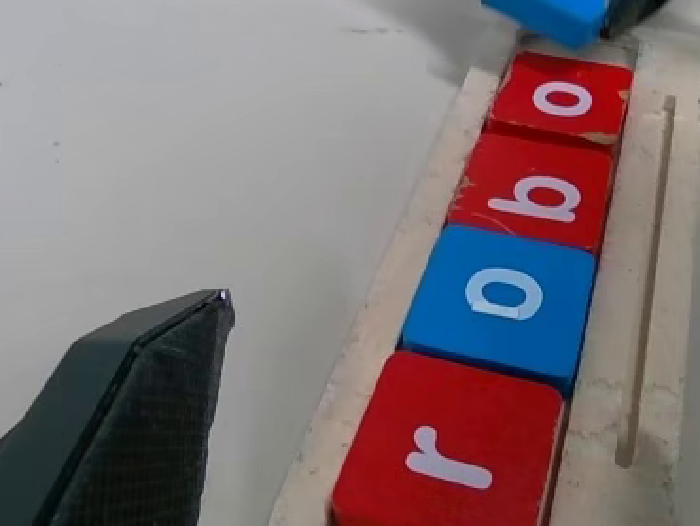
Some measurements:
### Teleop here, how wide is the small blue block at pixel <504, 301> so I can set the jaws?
3.1 cm

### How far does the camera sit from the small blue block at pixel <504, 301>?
13.8 cm

